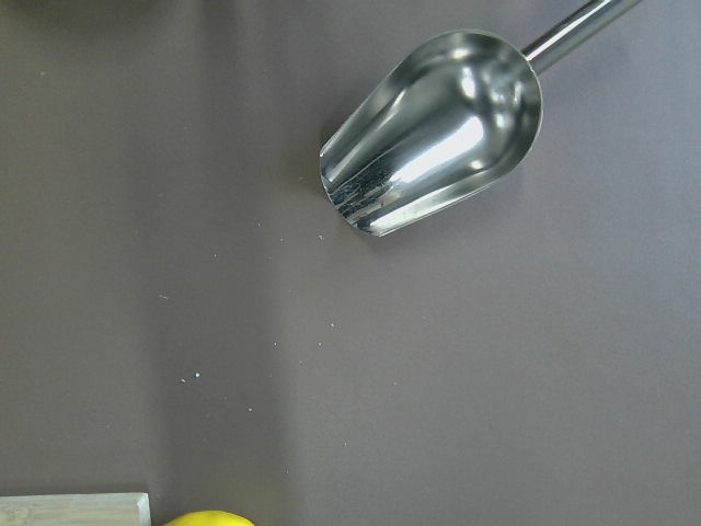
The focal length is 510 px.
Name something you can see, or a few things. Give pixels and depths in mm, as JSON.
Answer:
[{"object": "metal scoop", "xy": [434, 132], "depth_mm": 324}]

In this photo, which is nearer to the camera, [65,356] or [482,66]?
[482,66]

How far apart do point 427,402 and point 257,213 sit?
181 millimetres

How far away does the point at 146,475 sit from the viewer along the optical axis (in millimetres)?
365

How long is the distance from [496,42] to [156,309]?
287 millimetres

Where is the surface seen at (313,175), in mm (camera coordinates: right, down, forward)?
(-27, -60, 353)

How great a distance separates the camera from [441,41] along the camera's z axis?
31.5 centimetres

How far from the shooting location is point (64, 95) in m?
0.35

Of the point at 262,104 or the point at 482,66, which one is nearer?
the point at 482,66

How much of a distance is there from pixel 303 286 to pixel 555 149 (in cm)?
20.0

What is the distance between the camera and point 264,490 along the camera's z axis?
36.5 cm

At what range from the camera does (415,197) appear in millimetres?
330

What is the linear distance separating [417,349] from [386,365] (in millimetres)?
25

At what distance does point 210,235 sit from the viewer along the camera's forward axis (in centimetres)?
35.5

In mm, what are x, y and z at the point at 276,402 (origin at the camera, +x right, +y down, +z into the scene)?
(-54, 101, 362)

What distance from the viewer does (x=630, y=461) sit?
365 mm

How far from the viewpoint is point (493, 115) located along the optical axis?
1.065 ft
